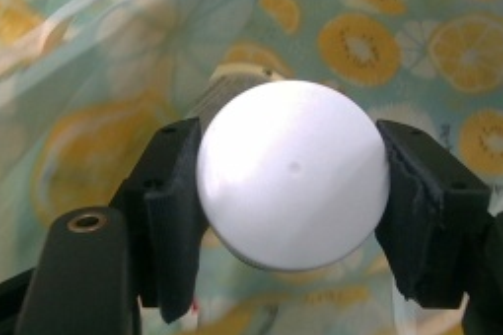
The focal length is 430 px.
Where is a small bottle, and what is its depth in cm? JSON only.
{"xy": [290, 174], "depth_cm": 8.1}
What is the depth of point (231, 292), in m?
0.195
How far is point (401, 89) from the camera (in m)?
0.240
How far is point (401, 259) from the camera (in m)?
0.080
